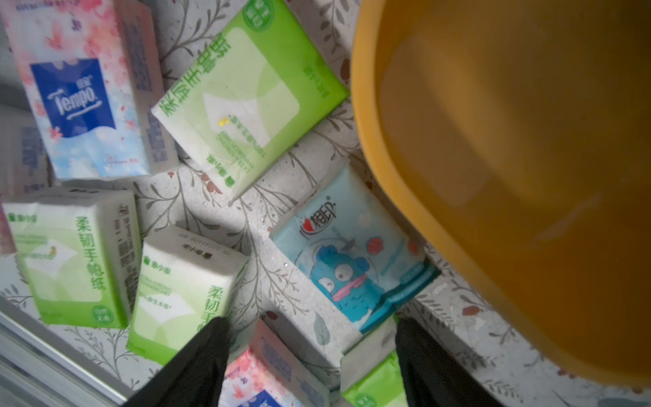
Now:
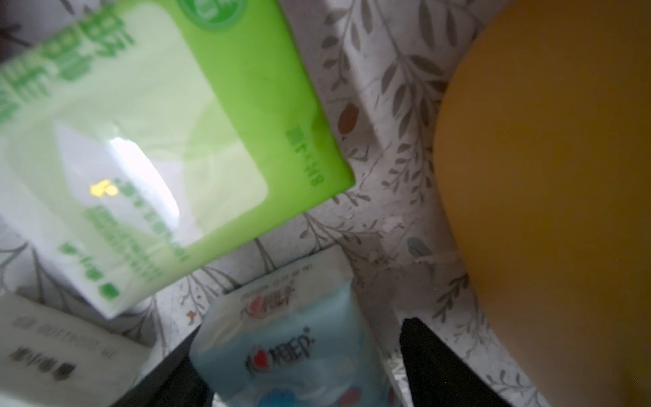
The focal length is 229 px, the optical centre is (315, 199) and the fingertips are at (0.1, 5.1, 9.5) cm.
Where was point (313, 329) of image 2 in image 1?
[332, 196]
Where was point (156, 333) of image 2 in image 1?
[251, 246]
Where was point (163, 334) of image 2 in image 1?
[255, 247]
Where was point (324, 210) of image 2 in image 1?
[344, 135]
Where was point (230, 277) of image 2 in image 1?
[290, 197]
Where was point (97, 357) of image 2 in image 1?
[221, 253]
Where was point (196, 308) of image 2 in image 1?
[272, 223]
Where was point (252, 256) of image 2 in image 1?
[302, 179]
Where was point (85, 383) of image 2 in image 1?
[218, 262]
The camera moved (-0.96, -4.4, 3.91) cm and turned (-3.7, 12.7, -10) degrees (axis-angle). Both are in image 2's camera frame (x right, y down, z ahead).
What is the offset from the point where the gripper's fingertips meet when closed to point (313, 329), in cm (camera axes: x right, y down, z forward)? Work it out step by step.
Match in image 1: (332, 196)
Lens distortion: small
With the camera's turn undone = (332, 196) rotated by (3.7, -12.7, 10) degrees = (283, 180)
Shift in y = 180 - 329 = -149 px
Pixels from centre = 180 - 199 = -19 px
Depth = (focal length * move down - pixels from centre * move ahead) / shift = (229 * (-4.4) - (-19) * 3.91) / (-149) = (-1007.6 - (-74.29)) / (-149) = -933.31 / (-149) = 6.3 cm
Right of the camera ≈ -0.1 cm
Down from the camera ≈ 3.3 cm
From the fingertips = (right, down, depth) - fingertips = (-0.1, 3.3, 6.3) - (0.1, 5.1, 9.5) = (-0.2, -1.8, -3.2) cm
Is that point where the fingertips would close? no
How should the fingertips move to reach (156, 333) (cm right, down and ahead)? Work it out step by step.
Match in image 1: (251, 246)
Lens distortion: small
With the camera's turn undone = (251, 246) rotated by (3.7, -12.7, 10) degrees = (186, 217)
Shift in y = 217 - 333 = -116 px
Pixels from centre = 217 - 199 = 18 px
Depth = (focal length * move down - pixels from centre * move ahead) / shift = (229 * (-4.4) - 18 * 3.91) / (-116) = (-1007.6 - 70.38) / (-116) = -1077.98 / (-116) = 9.3 cm
Right of the camera ≈ -6.5 cm
Down from the camera ≈ 5.1 cm
From the fingertips = (right, down, depth) - fingertips = (-6.5, 5.1, 9.3) - (0.1, 5.1, 9.5) = (-6.6, 0.0, -0.2) cm
Is that point where the fingertips would close? no
